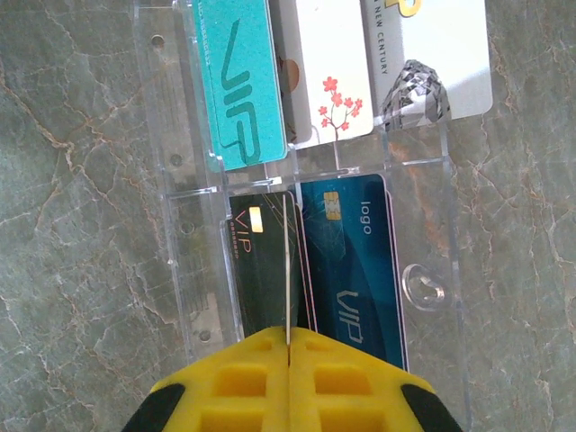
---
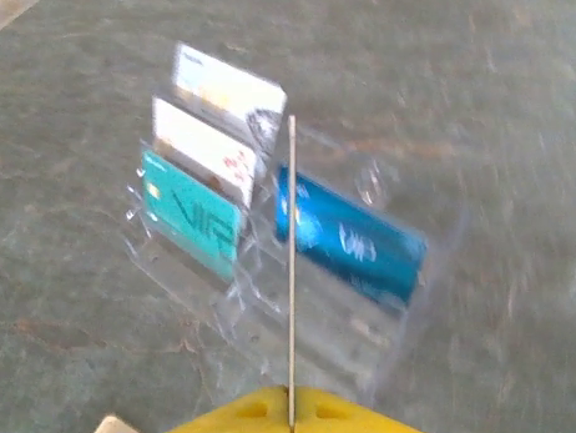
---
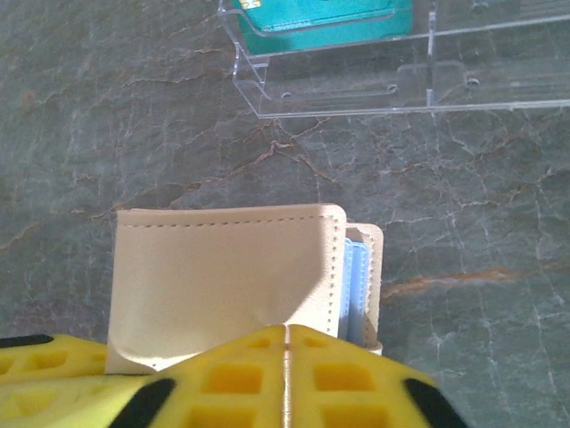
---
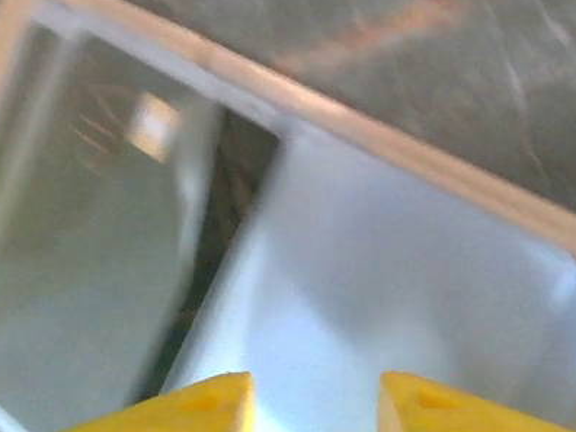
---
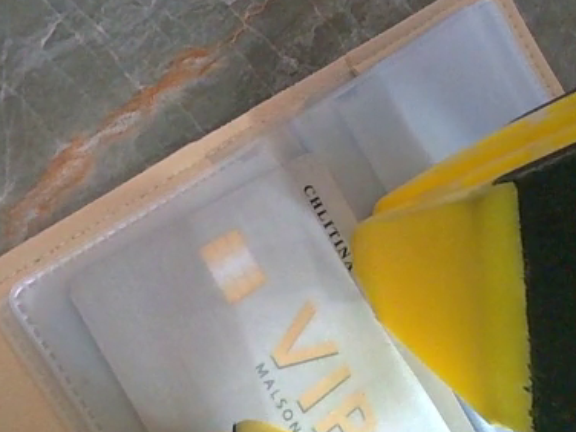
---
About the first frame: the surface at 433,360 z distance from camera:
0.24 m
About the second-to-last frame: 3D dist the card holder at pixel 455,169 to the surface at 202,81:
0.06 m
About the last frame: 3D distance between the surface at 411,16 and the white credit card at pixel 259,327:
0.09 m
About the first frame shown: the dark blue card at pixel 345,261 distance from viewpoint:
0.13 m
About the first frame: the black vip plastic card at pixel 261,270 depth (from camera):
0.15 m
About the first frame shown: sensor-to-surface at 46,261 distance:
0.18 m
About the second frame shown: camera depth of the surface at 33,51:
0.53 m
